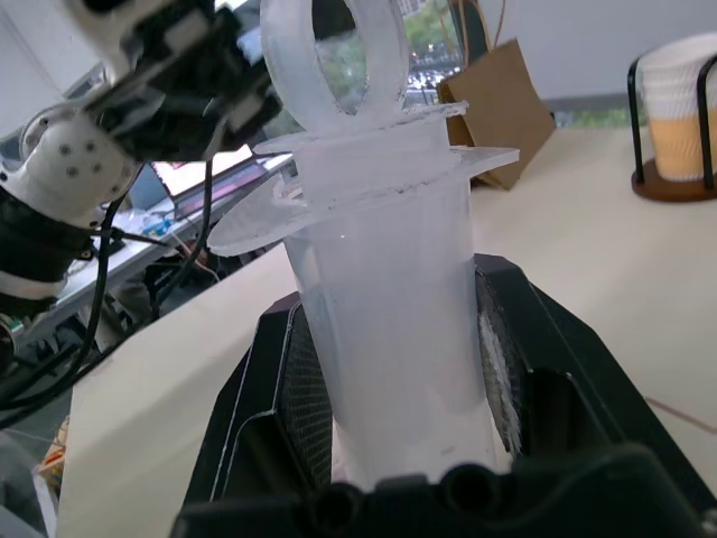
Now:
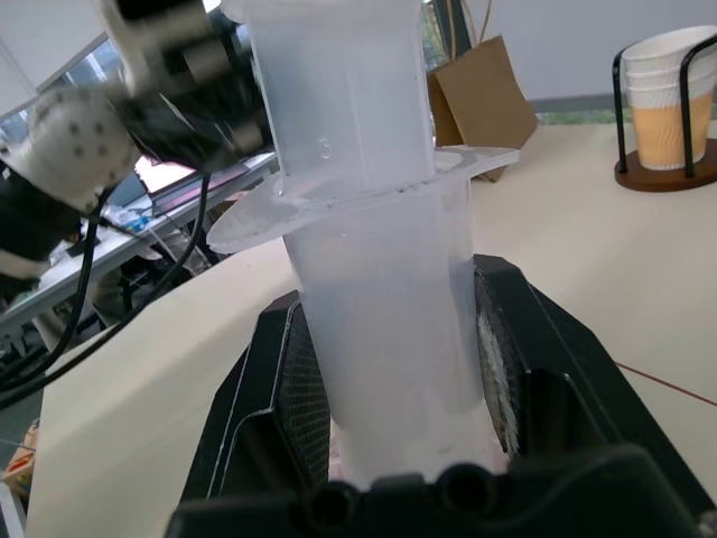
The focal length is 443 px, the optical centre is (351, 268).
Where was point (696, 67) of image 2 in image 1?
[714, 77]
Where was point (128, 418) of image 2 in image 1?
[150, 426]
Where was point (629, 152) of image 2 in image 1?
[645, 162]
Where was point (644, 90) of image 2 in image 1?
[661, 100]
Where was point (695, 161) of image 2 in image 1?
[714, 173]
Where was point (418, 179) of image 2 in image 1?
moved
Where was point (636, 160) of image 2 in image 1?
[654, 170]
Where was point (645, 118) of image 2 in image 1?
[662, 128]
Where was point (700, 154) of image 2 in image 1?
out of view
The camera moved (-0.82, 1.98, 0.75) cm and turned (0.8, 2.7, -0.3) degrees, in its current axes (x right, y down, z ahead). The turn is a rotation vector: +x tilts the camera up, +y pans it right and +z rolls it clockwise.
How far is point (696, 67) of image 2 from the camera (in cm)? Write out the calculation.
Same point in image 1: (714, 77)
Lens distortion: small
Corrected for the turn = (714, 77) rotated by (-0.8, -2.7, 0.3) degrees = (679, 93)
Shift in y = 93 - 67 = 26 px
Pixels from centre = 93 - 268 = -175 px
Depth = (focal length · move down - pixels from centre · move ahead) / shift = (443 · 1.98 - (-175) · 0.75) / 26 = (877.14 - (-131.25)) / 26 = 1008.39 / 26 = 38.8 cm
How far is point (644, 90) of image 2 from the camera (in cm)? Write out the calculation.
Same point in image 1: (661, 100)
Lens distortion: small
Corrected for the turn = (661, 100) rotated by (-0.8, -2.7, 0.3) degrees = (630, 114)
Shift in y = 114 - 90 = 24 px
Pixels from centre = 114 - 268 = -154 px
Depth = (focal length · move down - pixels from centre · move ahead) / shift = (443 · 1.98 - (-154) · 0.75) / 24 = (877.14 - (-115.5)) / 24 = 992.64 / 24 = 41.4 cm
